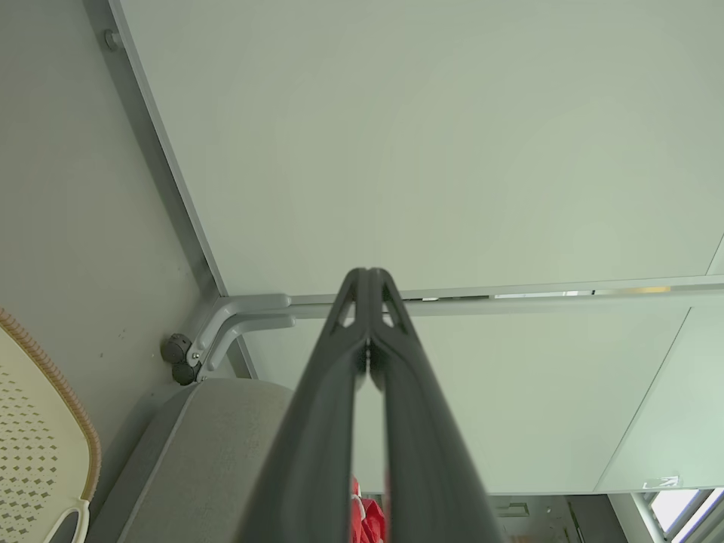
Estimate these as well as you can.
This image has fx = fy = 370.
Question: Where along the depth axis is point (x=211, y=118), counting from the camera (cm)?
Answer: 67.2 centimetres

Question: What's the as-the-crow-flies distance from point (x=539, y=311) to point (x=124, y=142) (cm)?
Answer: 98.3 centimetres

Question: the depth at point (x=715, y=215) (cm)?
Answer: 72.3 centimetres

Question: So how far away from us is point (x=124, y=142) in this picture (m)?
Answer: 0.693 metres

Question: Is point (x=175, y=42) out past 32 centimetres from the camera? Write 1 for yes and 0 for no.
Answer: 1

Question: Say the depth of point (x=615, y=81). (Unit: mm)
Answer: 596 millimetres

